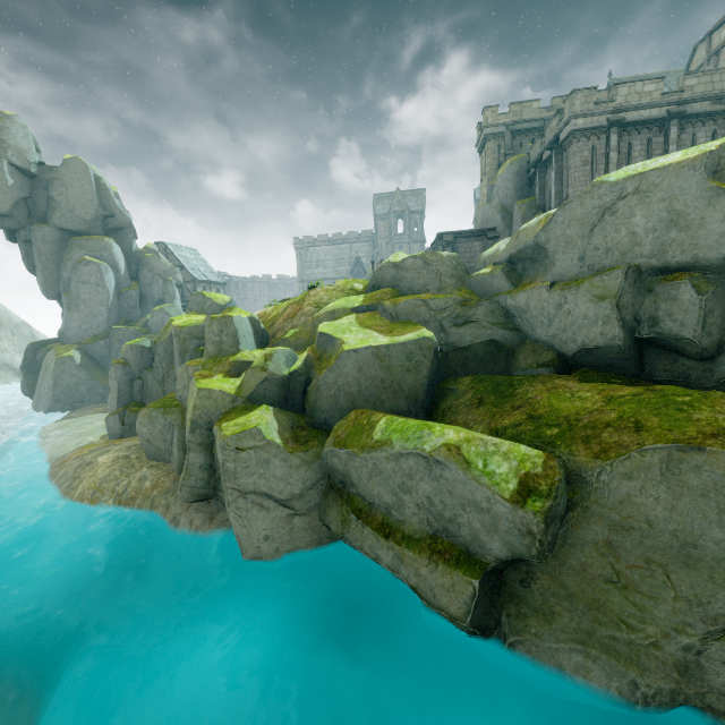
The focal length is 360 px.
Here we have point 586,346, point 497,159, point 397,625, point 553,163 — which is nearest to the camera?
point 397,625

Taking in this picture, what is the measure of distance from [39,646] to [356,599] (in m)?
11.6

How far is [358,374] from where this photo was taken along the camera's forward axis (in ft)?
41.0

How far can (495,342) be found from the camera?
14.0 m

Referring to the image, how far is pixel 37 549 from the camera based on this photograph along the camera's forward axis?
14898mm

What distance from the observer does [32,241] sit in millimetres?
36406

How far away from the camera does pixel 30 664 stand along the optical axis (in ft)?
40.9

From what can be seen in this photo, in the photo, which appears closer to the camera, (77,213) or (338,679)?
(338,679)

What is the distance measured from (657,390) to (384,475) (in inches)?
280

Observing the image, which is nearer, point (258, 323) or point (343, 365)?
point (343, 365)

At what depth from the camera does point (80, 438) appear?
928 inches

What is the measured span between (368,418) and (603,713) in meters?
8.00

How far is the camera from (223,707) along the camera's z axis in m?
8.81

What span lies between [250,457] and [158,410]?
803 cm

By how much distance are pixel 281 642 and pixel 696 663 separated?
872 cm

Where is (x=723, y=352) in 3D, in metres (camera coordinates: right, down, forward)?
(9.40, -0.25, 9.45)

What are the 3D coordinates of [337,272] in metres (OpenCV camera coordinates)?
(-4.85, -17.13, 68.94)

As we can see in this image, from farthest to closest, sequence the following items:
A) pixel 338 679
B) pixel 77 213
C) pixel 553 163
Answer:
pixel 77 213
pixel 553 163
pixel 338 679

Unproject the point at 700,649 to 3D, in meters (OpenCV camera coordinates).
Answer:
(5.95, 5.05, 6.38)

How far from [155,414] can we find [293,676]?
1199 centimetres

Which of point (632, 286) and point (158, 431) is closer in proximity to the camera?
point (632, 286)

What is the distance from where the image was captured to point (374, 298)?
17.2 metres

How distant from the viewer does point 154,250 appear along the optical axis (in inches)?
1750
